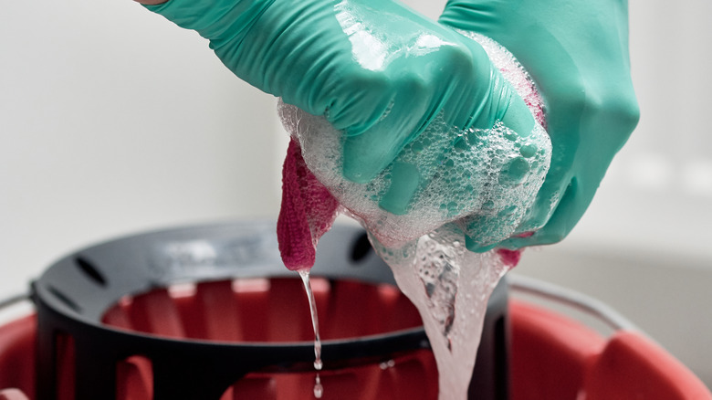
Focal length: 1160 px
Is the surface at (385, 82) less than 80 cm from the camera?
yep

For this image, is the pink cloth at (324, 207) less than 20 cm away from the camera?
nope

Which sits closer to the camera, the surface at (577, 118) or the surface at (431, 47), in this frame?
the surface at (431, 47)

